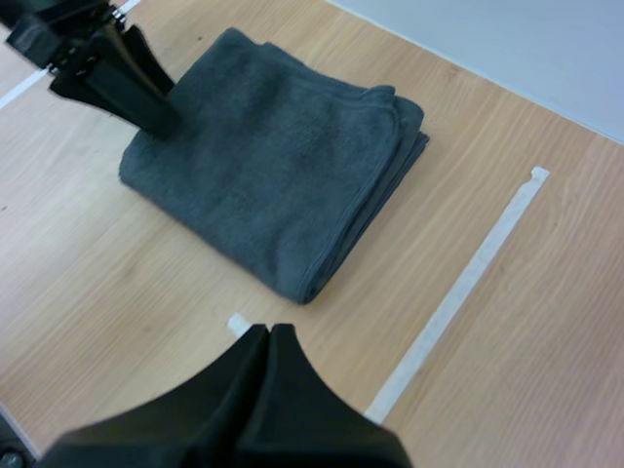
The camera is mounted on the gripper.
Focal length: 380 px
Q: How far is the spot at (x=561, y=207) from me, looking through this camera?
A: 0.289 m
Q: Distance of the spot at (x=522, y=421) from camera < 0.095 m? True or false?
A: false
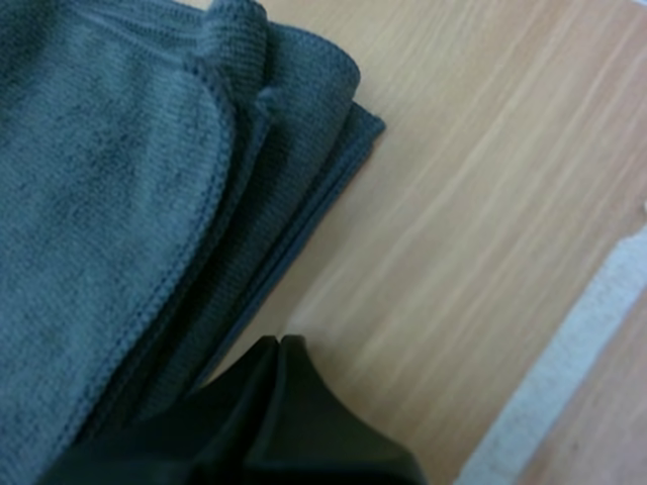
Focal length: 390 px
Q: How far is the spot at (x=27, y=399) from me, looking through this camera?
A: 0.108 m
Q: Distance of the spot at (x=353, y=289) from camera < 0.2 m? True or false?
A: true
